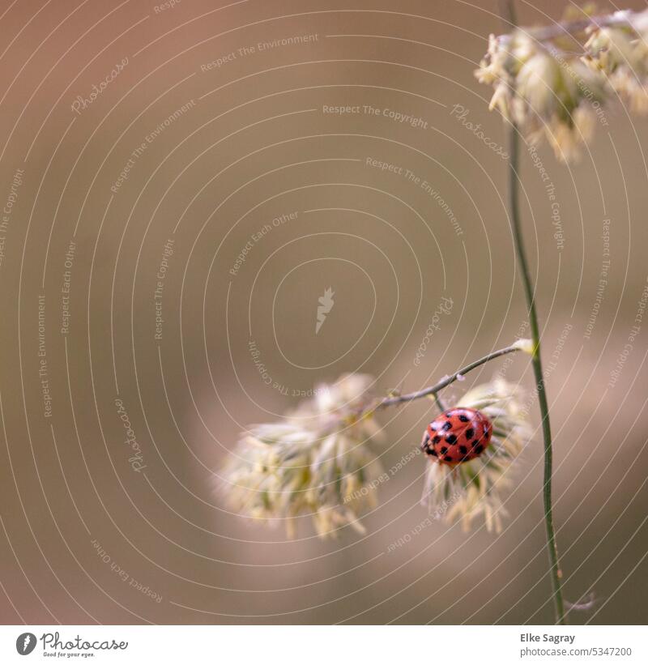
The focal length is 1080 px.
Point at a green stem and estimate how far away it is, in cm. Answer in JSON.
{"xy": [540, 374], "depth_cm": 9.5}
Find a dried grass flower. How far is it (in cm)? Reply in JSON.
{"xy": [310, 462], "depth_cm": 10.6}
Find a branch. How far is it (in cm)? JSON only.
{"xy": [451, 377], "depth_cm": 10.1}
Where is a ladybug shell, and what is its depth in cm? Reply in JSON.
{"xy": [458, 436], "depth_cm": 10.5}
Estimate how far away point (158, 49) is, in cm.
15.6
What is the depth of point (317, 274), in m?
0.154
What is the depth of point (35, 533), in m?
0.157
